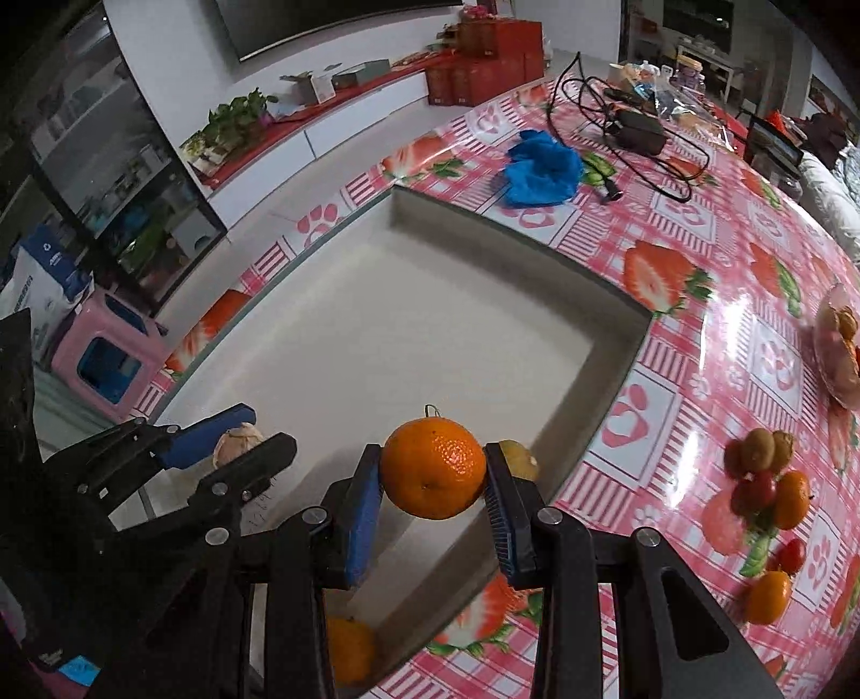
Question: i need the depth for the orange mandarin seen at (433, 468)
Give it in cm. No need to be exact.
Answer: 10

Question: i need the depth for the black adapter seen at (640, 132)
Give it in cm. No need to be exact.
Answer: 26

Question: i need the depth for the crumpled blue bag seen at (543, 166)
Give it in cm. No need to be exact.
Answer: 26

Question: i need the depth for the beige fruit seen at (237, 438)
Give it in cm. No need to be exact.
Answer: 14

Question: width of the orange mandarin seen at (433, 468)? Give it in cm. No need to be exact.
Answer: 4

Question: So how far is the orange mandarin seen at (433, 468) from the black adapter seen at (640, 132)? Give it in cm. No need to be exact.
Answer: 43

